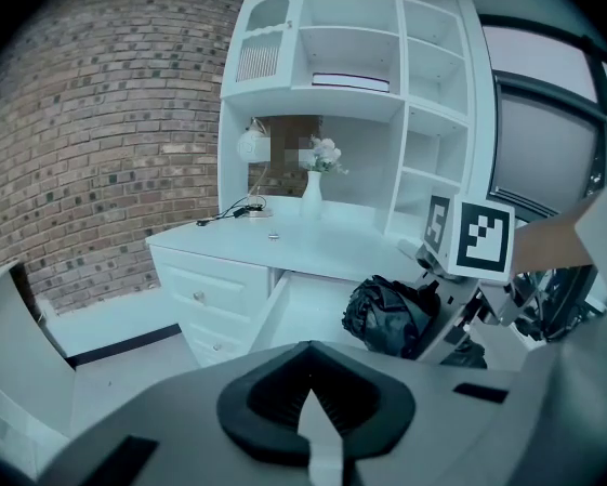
From the camera, how far is the spot at pixel (219, 214)?
0.68 meters.
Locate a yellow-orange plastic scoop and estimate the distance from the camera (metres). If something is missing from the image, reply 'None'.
None
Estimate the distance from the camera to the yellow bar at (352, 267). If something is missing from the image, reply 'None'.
None
distance the spot at pixel (259, 132) and the spot at pixel (300, 175)
0.65 meters.
